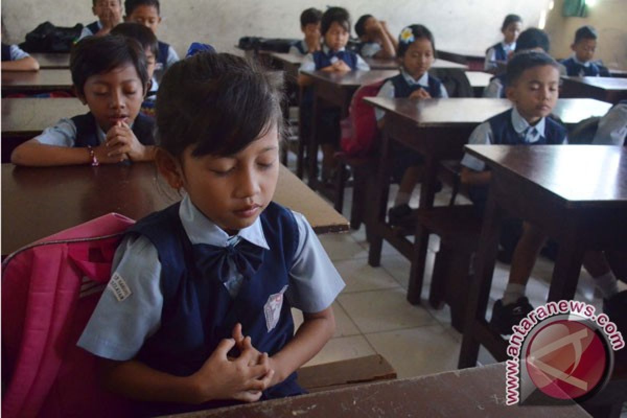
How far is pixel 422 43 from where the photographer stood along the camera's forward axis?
306 centimetres

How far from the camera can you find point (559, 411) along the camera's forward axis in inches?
24.8

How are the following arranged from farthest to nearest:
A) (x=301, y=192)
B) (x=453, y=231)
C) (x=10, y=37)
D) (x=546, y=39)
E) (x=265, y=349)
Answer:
1. (x=10, y=37)
2. (x=546, y=39)
3. (x=453, y=231)
4. (x=301, y=192)
5. (x=265, y=349)

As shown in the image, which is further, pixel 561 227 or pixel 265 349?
pixel 561 227

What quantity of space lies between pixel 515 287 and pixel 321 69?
235 cm

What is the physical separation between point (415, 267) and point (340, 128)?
1.17 metres

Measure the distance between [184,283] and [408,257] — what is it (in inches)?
73.1

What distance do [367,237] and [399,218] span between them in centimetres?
30

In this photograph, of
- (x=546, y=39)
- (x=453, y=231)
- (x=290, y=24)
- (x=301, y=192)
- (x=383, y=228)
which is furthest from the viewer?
(x=290, y=24)

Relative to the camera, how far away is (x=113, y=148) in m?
1.48

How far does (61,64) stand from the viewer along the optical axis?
3.36 m

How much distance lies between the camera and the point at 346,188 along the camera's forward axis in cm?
396

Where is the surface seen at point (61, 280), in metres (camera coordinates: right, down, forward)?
(-0.33, 0.09, 0.78)

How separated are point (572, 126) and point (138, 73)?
1878 mm

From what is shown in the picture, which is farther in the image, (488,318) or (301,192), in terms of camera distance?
(488,318)

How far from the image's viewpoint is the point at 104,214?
119cm

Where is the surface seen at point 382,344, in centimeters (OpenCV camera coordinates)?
(25, 50, 216)

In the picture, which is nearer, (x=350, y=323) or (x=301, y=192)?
(x=301, y=192)

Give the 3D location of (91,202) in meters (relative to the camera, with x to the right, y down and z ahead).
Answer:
(-0.47, -0.01, 1.23)

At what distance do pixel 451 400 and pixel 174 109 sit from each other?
53 cm

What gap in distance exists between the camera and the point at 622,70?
632 centimetres

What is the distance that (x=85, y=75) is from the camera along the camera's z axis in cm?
153

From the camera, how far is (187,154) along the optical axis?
0.83 meters
